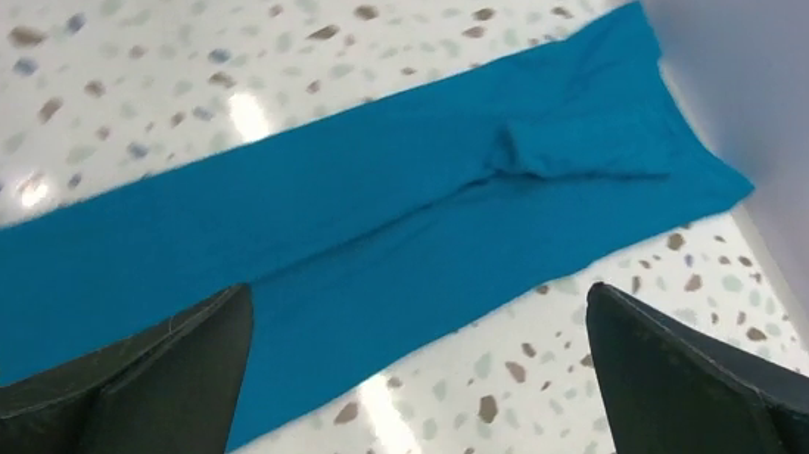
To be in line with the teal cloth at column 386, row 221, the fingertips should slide 2.8 centimetres to the left.
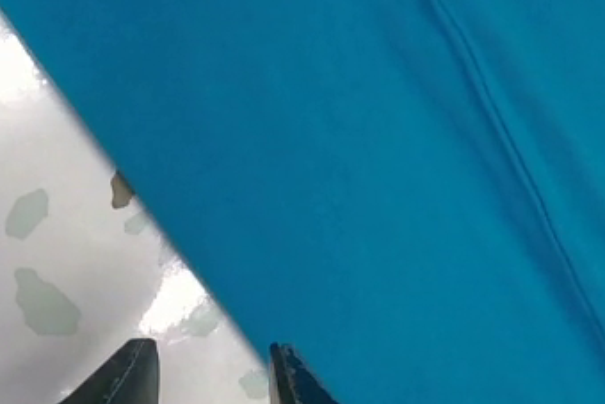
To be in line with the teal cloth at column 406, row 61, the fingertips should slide 5.6 centimetres to the right.
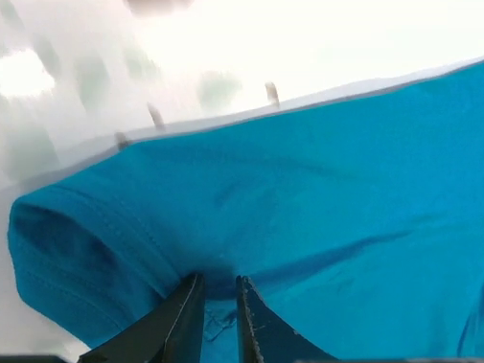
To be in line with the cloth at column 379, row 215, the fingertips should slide 7.1 centimetres to the right.
